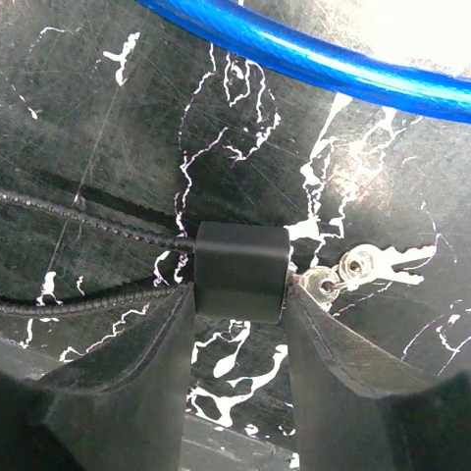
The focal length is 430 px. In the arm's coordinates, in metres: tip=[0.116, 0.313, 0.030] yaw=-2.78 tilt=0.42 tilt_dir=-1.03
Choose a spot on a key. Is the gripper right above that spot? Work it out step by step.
Key: pixel (367, 265)
Where the gripper would land: (239, 294)
Gap right in the picture ≈ 0.047 m
Gap up in the picture ≈ 0.005 m
Picture right, in the arm's axes = (cos(yaw), sin(yaw)) = (cos(-2.78), sin(-2.78)) = (-0.935, -0.354)
Picture up, in the arm's axes = (-sin(yaw), cos(yaw)) = (0.354, -0.935)
Move = gap right × picture right + gap up × picture up = 0.047 × (-0.935, -0.354) + 0.005 × (0.354, -0.935) = (-0.042, -0.021) m
New position = tip + move = (0.116, 0.313) + (-0.042, -0.021) = (0.074, 0.292) m
Distance to move = √((-0.042)² + (-0.021)²) = 0.047 m
Lined up (within 0.02 m)? 0.047 ≥ 0.02, so no
